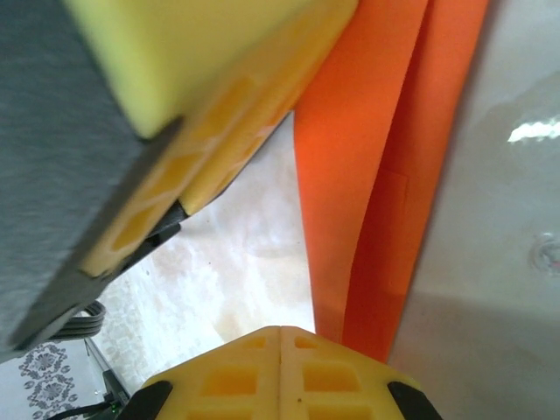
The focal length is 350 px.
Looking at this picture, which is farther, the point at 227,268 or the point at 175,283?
the point at 175,283

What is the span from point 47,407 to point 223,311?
2.066 ft

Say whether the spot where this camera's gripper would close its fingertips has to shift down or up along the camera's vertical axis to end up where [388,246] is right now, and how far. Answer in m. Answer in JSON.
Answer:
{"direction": "up", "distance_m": 0.028}

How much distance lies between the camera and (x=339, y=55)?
7.5 centimetres

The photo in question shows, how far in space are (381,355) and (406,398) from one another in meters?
0.030

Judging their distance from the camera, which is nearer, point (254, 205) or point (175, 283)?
point (254, 205)

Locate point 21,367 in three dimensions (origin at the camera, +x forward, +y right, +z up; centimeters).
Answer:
(58.0, -44.1, -26.1)

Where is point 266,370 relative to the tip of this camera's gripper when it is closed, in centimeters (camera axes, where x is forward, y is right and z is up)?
(-2.6, -0.3, 0.4)

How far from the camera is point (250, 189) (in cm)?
12.1

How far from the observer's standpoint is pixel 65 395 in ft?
1.965

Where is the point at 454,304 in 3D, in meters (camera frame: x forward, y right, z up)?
(0.072, 0.037, -0.019)

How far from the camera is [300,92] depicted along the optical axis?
3.21 inches

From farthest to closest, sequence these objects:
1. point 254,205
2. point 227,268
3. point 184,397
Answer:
point 227,268
point 254,205
point 184,397

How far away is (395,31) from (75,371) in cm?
75.5

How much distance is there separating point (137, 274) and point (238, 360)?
207 millimetres

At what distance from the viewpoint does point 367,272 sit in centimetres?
8.5

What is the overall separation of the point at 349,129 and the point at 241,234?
0.068 meters

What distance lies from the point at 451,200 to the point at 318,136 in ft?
0.112

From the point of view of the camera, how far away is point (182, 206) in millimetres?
86

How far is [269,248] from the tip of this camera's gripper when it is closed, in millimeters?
36

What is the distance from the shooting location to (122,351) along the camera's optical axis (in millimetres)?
368

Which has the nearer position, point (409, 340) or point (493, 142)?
point (493, 142)

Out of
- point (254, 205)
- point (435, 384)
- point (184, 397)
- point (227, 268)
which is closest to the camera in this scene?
point (184, 397)

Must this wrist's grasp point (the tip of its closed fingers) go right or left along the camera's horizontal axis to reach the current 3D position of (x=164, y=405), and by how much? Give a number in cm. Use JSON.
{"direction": "left", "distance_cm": 2.0}

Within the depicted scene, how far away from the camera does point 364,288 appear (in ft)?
0.282

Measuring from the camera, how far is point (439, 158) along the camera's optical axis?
0.068 meters

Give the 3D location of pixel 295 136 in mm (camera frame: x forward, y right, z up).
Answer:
(91, 4, 21)
